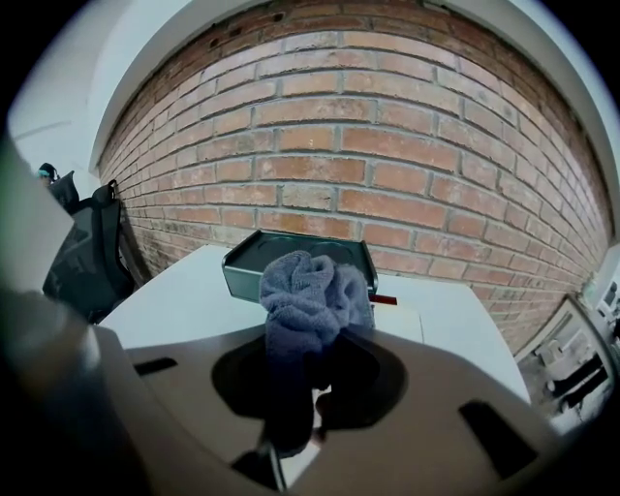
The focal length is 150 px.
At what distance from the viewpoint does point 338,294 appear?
9.3cm

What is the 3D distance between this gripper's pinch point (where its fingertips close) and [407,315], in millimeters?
131

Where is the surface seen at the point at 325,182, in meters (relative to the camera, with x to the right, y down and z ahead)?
(0.024, -0.130, 0.276)

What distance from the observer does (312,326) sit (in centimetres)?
7.2

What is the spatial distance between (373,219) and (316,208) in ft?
0.399

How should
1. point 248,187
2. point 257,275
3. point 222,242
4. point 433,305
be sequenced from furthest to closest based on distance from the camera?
point 222,242 > point 248,187 > point 433,305 > point 257,275

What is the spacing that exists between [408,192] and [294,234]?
0.845 ft

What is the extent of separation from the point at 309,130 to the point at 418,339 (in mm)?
371

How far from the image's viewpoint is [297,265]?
100 millimetres

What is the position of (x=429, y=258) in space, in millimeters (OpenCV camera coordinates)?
(274, 24, 290)

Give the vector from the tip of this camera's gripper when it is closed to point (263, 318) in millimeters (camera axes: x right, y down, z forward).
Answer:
(-75, 63, 114)

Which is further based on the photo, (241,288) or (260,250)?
(260,250)

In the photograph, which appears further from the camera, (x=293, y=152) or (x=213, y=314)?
(x=293, y=152)

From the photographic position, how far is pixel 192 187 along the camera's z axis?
353 millimetres

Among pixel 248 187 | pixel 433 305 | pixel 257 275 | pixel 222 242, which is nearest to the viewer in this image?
pixel 257 275

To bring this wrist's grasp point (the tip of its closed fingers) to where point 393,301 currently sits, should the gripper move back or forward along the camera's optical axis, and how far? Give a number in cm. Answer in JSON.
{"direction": "forward", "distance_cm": 5.8}

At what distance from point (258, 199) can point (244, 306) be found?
0.779ft

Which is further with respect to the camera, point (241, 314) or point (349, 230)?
point (349, 230)

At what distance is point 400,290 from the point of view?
0.949 feet

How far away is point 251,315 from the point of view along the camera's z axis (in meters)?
0.224

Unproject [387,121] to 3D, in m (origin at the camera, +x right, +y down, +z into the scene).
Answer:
(0.135, -0.228, 0.197)

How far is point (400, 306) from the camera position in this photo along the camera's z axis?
15.9cm

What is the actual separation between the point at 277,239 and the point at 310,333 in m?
0.265

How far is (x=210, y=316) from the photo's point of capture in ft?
0.689

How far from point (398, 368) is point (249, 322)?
0.751 feet

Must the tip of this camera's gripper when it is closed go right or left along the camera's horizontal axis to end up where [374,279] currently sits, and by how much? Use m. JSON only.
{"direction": "right", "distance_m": 0.094}

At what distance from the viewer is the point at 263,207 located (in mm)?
332
